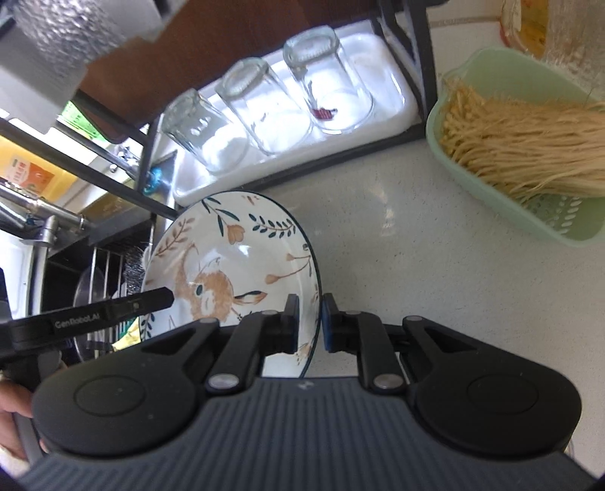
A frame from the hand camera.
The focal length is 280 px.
### The surface at x=86, y=113 closer than the surface at x=488, y=62? (Y/N)
N

### By how much does the camera's distance to the surface at x=258, y=39 exceed its distance to the surface at x=443, y=136, in cm?
5.0 centimeters

### Depth-wise, the surface at x=130, y=141 or the surface at x=462, y=315: which comes first?
the surface at x=462, y=315

### Camera-to-surface at x=153, y=70 range, in cm?
20.6 centimeters

### How distant is the surface at x=86, y=113 from the surface at x=488, y=62, in cm?
38.8 centimeters

### How far is the surface at x=443, y=136 located from the surface at x=153, y=70, in cm?
26.0 centimeters

